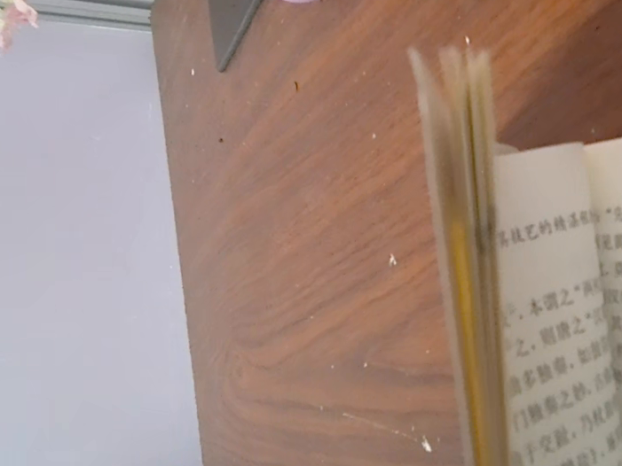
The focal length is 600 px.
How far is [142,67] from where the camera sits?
28.99 inches

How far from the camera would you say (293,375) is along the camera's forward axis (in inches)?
13.88

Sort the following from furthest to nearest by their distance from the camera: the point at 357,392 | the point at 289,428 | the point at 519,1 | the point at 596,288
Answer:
the point at 289,428
the point at 357,392
the point at 519,1
the point at 596,288

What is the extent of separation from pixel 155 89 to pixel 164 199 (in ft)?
0.39

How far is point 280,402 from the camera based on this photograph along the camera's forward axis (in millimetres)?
377

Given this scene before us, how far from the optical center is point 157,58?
724mm

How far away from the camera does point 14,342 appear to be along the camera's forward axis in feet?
2.12

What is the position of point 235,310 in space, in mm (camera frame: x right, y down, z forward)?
(-49, 53, 472)

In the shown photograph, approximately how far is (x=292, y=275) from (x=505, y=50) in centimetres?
20.5

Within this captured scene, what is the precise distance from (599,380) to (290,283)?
0.23 metres

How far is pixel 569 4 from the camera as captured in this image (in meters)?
0.14

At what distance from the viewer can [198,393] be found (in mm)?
624

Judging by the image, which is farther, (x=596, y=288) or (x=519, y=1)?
(x=519, y=1)

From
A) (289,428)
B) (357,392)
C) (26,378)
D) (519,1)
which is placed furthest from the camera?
(26,378)

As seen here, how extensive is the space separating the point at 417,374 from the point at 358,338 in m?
0.05

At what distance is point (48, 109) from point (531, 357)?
674mm

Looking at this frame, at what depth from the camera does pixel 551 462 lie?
0.371 feet

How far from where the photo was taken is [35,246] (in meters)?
0.67

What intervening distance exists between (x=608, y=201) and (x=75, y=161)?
645 mm

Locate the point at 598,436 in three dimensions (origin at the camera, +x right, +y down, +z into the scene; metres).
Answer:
(0.064, 0.042, 0.122)

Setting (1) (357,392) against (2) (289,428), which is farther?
(2) (289,428)

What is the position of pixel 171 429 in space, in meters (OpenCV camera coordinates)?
(-0.131, 0.186, 0.667)

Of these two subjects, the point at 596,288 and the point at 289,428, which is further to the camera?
the point at 289,428
